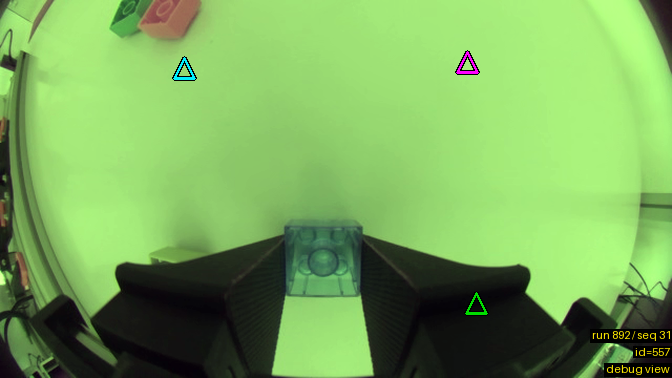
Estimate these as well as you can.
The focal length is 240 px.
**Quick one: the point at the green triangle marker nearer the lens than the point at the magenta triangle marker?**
yes

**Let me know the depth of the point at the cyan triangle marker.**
4.6 inches

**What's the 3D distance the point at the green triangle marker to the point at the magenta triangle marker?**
5.5 inches

